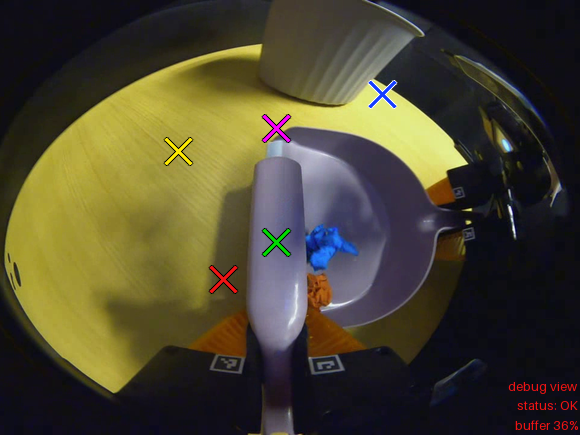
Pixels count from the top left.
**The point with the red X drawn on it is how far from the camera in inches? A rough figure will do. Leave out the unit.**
7

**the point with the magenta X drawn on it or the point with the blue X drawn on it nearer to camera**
point with the magenta X drawn on it

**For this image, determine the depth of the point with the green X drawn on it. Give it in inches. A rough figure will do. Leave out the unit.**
4

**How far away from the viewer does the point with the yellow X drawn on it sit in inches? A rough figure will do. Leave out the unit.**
8

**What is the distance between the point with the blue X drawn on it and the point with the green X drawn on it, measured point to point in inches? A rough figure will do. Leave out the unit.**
21

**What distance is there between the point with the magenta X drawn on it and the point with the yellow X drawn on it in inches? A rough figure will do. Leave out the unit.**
5

